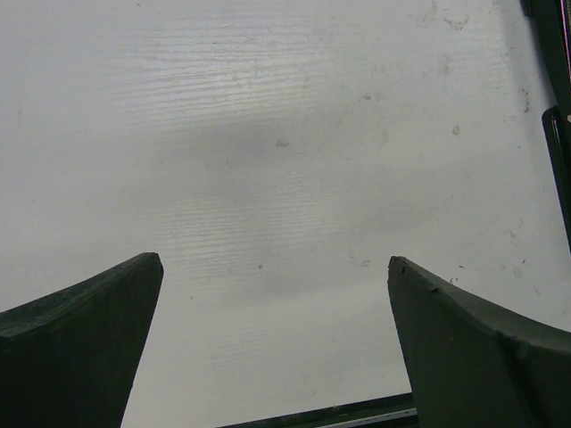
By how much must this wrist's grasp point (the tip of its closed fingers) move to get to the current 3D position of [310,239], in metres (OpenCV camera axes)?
(0.024, 0.001, 0.158)

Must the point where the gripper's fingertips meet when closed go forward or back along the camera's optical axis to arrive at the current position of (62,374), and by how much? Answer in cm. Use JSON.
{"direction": "back", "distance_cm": 6.4}

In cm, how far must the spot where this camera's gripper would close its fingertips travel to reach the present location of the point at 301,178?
15.3

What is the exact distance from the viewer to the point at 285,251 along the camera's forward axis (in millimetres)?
308

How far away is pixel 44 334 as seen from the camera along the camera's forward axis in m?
0.078

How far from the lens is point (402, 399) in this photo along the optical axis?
1.183 feet

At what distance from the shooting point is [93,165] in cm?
27.3

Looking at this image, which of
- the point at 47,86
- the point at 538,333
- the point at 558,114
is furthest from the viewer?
the point at 558,114

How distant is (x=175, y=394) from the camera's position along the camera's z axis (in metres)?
0.328

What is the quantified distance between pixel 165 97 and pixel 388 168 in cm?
17.3

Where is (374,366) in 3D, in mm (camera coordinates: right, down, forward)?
(81, 138, 347)

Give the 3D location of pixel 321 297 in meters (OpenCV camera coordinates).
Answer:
(0.030, 0.070, 0.322)

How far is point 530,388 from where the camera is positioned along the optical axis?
61 mm

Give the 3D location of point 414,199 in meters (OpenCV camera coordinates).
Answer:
(0.104, -0.012, 0.311)

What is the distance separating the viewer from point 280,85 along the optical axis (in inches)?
10.85

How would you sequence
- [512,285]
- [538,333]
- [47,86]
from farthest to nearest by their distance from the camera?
[512,285] → [47,86] → [538,333]

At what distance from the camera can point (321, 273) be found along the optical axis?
31.7cm

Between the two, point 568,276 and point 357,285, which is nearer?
point 357,285

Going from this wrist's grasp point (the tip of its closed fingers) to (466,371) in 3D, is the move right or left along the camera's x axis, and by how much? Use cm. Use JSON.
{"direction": "right", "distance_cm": 4.4}

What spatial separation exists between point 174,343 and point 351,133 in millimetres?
220

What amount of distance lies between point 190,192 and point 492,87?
9.59 inches

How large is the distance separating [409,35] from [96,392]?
0.287 m

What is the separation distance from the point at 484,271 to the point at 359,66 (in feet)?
0.680

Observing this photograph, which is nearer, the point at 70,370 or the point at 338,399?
the point at 70,370

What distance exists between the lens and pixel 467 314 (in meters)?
0.087

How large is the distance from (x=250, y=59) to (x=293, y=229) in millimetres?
128

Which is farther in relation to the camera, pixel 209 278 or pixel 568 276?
pixel 568 276
